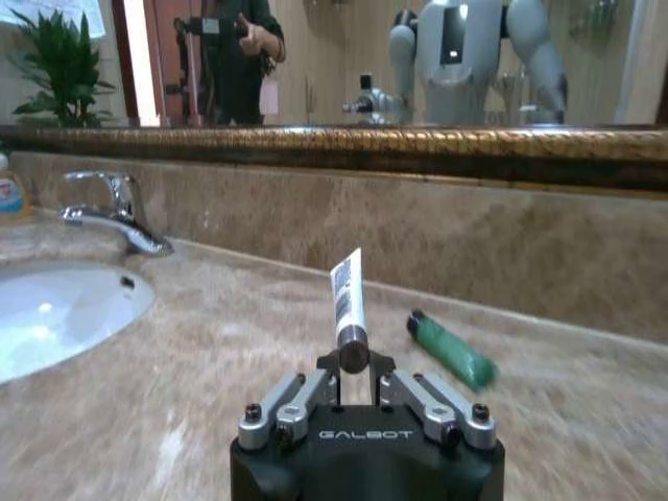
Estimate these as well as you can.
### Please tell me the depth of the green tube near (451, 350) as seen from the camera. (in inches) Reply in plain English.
Relative to the camera, the green tube near (451, 350) sits at a depth of 13.8 inches.

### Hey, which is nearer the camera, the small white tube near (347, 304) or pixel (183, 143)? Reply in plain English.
Between the small white tube near (347, 304) and pixel (183, 143), the one more in the foreground is the small white tube near (347, 304).

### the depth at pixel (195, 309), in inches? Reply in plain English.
Pixel (195, 309) sits 18.7 inches from the camera.

